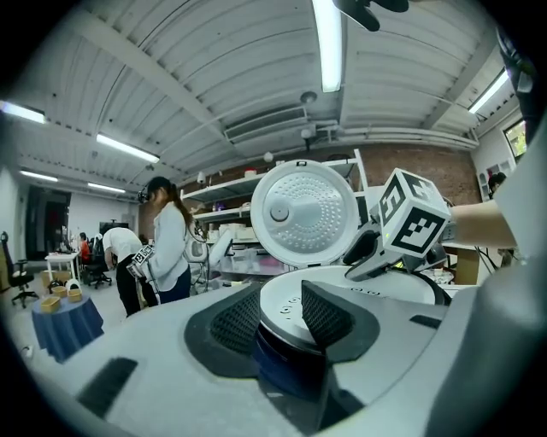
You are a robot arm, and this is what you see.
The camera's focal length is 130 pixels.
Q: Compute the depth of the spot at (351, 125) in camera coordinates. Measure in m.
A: 1.835 m, roughly.
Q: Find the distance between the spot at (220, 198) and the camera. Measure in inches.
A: Close to 96.3 in.
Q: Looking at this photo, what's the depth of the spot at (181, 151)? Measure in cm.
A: 214.3 cm.
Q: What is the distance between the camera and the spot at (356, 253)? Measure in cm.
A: Estimated at 23.7 cm.
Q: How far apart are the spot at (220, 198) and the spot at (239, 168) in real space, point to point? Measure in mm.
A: It's about 724 mm.
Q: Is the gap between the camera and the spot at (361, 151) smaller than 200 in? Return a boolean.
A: True
